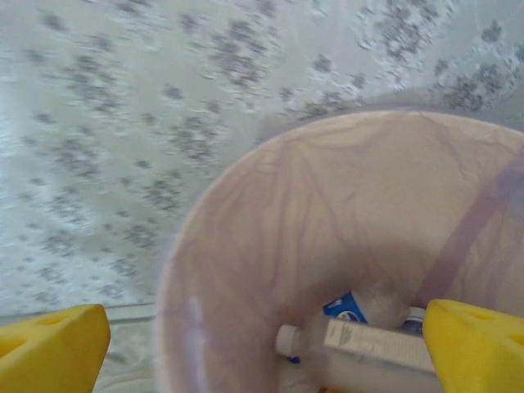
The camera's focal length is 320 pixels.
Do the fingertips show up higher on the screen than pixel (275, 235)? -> No.
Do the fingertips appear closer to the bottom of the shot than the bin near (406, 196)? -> Yes.
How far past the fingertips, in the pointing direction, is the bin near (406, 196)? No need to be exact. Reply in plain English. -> 198 mm along the approach axis.
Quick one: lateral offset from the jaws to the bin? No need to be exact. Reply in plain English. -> Just about 133 mm to the right.
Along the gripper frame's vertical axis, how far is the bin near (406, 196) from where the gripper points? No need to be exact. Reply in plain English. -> Shift 54 mm down.
